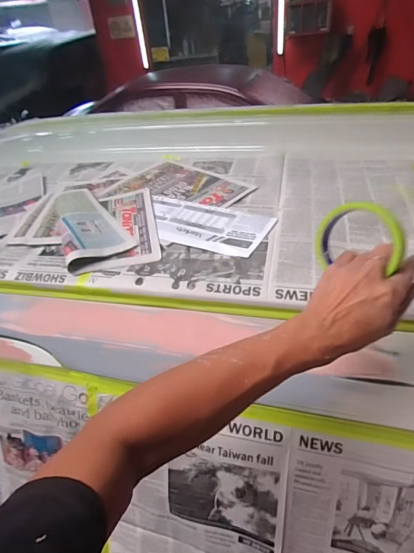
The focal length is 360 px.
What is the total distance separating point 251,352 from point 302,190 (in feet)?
1.78

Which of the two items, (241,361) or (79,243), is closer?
(241,361)

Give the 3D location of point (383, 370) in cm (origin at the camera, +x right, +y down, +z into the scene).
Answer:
(22.9, 12.2, 47.7)

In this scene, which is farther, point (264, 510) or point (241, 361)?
point (264, 510)

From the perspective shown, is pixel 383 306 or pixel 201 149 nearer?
pixel 383 306

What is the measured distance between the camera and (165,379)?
0.33 metres

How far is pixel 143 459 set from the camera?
0.30 meters

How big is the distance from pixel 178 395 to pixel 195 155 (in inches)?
33.50

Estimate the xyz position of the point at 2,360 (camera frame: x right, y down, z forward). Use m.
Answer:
(-0.375, 0.153, 0.652)

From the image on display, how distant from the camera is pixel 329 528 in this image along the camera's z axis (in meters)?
0.55

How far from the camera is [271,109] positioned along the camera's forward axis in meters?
1.43

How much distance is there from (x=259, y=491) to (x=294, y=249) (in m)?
0.39

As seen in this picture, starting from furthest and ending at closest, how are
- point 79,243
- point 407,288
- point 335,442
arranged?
point 79,243
point 335,442
point 407,288

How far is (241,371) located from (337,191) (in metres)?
0.58

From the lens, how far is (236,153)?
40.15 inches

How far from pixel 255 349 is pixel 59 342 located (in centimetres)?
39.1

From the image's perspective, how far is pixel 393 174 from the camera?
33.05 inches

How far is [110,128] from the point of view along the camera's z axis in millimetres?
1366

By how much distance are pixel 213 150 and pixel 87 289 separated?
64.0 centimetres

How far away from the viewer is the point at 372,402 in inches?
19.35

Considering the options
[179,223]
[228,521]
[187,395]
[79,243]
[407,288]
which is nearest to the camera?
[187,395]

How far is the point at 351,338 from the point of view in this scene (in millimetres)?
363

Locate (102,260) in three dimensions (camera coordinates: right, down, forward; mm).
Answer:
(-191, -30, 649)
